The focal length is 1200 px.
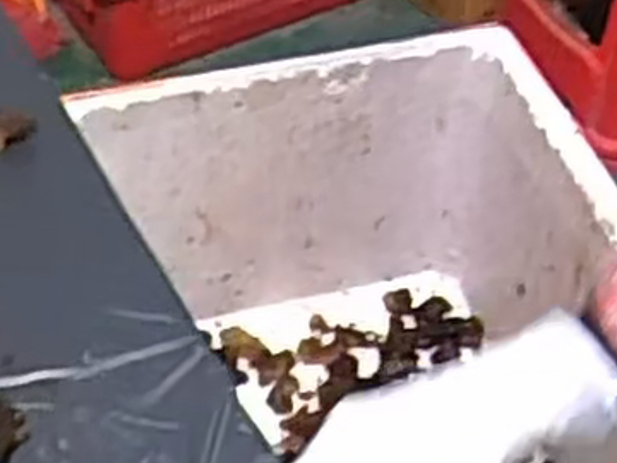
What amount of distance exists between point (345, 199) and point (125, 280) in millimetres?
490

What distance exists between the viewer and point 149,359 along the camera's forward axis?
0.650 metres

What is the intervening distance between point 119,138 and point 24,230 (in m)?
0.323

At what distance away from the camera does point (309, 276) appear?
122.5 centimetres

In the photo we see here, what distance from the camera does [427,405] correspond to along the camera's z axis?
0.508m

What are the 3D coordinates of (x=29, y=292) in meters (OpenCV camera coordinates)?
(-0.156, 0.034, 0.675)

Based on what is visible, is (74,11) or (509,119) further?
(74,11)

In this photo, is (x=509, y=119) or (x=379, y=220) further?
(x=379, y=220)

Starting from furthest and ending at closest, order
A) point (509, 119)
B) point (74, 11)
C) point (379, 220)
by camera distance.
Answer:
point (74, 11) → point (379, 220) → point (509, 119)

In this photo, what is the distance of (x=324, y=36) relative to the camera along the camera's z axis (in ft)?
6.793

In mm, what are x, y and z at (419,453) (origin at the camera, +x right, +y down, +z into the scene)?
(45, 89, 495)

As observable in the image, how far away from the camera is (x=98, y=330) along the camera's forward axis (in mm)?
664

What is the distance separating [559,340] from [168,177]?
2.055 ft

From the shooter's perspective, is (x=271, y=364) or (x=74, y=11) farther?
(x=74, y=11)

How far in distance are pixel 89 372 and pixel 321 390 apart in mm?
563

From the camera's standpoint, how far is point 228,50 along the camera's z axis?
2.027 m

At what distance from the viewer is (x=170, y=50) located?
196.3 centimetres

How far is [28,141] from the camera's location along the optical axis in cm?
75.7

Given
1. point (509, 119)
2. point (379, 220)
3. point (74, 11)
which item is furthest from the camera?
point (74, 11)

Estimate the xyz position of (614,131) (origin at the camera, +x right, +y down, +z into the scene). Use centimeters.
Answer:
(46.0, -15.1, 180.1)

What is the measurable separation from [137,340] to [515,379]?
24.1 cm

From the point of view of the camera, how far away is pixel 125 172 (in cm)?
105.4

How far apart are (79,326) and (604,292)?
0.304m
